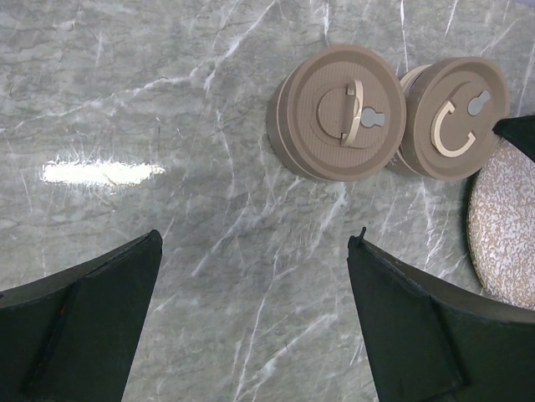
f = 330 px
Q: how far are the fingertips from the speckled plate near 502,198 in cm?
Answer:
~41.9 cm
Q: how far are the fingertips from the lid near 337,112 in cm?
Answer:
~17.4 cm
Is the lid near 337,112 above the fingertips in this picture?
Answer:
yes
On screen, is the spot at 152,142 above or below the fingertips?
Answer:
above
